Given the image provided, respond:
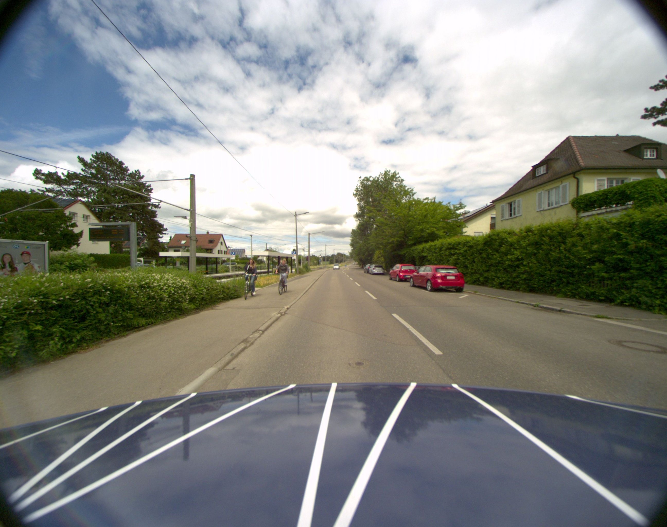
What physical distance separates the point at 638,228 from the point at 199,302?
45.9 feet

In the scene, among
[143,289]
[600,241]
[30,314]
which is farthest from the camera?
[600,241]

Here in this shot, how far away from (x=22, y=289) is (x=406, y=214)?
88.9ft

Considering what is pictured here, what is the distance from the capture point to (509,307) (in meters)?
8.61

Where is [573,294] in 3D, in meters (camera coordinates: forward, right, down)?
(8.81, 8.97, 1.08)

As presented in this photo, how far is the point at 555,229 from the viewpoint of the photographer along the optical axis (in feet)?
31.2

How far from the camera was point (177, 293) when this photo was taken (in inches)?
278

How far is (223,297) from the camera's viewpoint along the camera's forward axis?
964 cm

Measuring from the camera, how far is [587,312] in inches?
291

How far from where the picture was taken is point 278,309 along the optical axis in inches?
337

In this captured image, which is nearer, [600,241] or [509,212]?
[600,241]

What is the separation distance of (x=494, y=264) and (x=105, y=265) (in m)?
40.9

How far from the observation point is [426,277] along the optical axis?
42.3 ft

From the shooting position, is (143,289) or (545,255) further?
(545,255)

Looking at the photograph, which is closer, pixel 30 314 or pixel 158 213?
pixel 30 314

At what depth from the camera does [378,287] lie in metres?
15.7

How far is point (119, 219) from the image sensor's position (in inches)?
1523

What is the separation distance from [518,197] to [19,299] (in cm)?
2791

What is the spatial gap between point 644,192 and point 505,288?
28.7 ft

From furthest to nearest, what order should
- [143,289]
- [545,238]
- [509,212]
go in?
1. [509,212]
2. [545,238]
3. [143,289]

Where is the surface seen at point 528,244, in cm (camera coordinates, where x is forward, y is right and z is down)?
(1072, 885, -97)

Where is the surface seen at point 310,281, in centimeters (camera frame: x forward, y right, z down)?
(2011, -206, 136)

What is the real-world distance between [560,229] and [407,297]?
658cm
